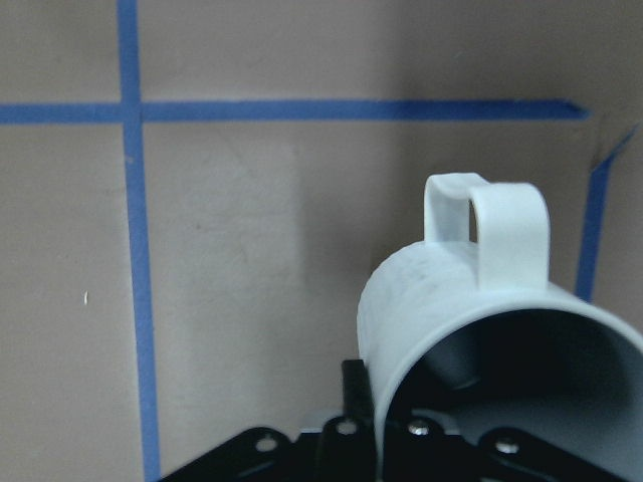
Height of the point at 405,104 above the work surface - 0.00 m
